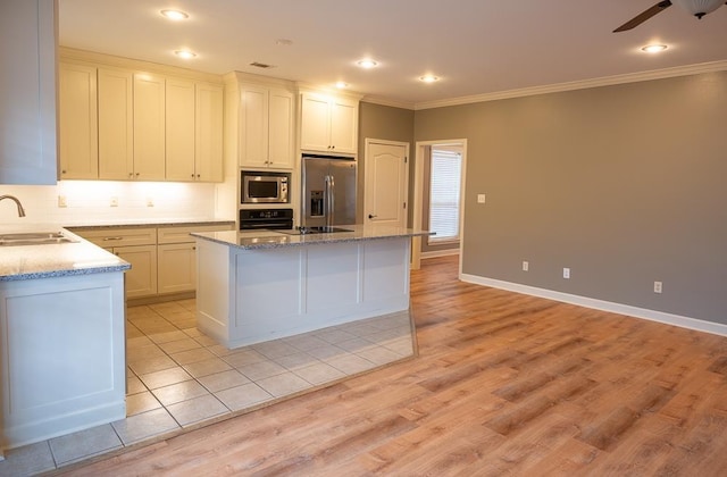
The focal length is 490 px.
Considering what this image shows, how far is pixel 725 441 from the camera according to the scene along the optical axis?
2.69 m

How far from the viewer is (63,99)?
467 centimetres

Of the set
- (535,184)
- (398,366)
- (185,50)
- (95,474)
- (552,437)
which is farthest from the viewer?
(535,184)

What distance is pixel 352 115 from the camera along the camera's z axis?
259 inches

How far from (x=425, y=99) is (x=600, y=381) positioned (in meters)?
4.70

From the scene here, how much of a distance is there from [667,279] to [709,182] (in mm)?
1028

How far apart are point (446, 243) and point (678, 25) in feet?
20.0

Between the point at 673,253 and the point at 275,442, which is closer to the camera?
the point at 275,442

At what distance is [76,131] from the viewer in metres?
4.78

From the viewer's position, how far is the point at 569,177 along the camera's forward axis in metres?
5.69

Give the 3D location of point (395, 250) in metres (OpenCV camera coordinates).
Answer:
(0.33, 0.12, 5.02)

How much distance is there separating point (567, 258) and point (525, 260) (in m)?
0.56

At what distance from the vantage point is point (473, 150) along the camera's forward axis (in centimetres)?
668

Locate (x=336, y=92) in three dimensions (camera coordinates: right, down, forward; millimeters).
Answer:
(-345, -1889, 6336)

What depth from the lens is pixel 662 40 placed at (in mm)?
3920

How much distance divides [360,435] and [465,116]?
5161 millimetres

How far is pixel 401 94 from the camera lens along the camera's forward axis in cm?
666

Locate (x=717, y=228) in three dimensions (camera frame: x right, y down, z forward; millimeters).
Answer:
(3365, -92, 4656)

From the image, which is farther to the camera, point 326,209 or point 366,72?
point 326,209

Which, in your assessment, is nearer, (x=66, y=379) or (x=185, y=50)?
(x=66, y=379)

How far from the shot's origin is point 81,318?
2.51m

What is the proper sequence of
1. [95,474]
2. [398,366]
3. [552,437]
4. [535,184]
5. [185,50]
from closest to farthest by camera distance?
[95,474], [552,437], [398,366], [185,50], [535,184]

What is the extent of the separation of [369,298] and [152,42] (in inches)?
121
